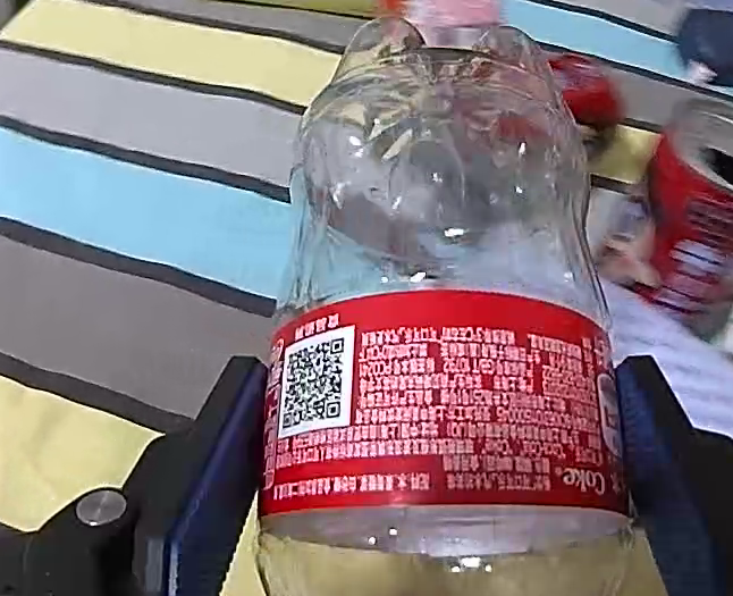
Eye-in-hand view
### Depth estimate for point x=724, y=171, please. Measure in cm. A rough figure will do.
approximately 18 cm

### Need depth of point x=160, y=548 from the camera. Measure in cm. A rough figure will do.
approximately 8 cm

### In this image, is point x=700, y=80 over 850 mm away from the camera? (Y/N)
N

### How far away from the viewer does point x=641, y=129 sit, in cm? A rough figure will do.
approximately 31 cm

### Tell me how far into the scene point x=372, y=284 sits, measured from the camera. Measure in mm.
approximately 102 mm

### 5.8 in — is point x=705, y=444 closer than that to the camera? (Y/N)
Y

